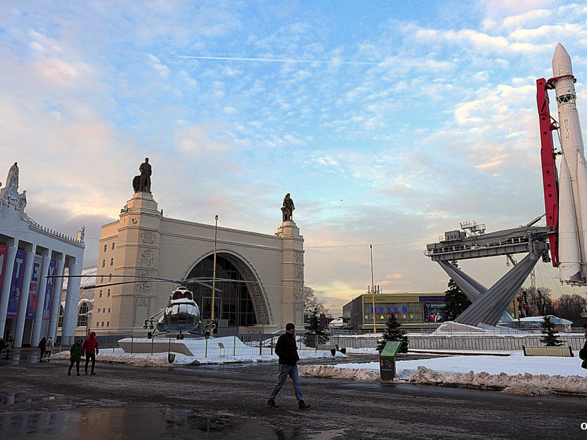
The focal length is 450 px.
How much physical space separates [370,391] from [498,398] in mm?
3144

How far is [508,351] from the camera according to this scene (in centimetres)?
3269

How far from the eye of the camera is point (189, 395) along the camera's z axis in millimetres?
11070

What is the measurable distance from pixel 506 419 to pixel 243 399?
17.9 feet

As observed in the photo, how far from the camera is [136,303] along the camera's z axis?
5252 centimetres

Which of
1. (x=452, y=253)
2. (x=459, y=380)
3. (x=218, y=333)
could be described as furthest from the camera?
(x=218, y=333)

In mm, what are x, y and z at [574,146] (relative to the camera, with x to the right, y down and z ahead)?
(25198, -6636, 39908)

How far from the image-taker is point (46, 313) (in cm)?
4858

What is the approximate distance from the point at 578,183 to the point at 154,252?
45.3m

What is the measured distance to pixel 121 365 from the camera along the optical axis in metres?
23.6

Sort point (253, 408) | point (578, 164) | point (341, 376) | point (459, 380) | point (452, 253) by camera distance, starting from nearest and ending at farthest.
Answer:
point (253, 408), point (459, 380), point (341, 376), point (578, 164), point (452, 253)

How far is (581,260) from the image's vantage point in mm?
39392

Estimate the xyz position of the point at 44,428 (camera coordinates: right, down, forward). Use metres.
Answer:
(-3.76, 3.15, 7.01)

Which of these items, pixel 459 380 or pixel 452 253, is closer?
pixel 459 380

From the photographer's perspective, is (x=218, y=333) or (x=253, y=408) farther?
(x=218, y=333)

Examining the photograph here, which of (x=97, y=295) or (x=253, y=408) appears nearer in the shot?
(x=253, y=408)

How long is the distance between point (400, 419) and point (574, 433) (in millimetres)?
2558

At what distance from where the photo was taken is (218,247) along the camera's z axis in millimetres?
63413

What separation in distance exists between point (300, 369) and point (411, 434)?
37.1ft

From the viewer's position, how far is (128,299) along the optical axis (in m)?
52.5

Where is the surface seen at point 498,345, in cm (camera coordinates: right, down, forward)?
(1559, 956, 3404)

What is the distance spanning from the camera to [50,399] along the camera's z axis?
10364 millimetres

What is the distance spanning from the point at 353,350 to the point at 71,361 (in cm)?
2358
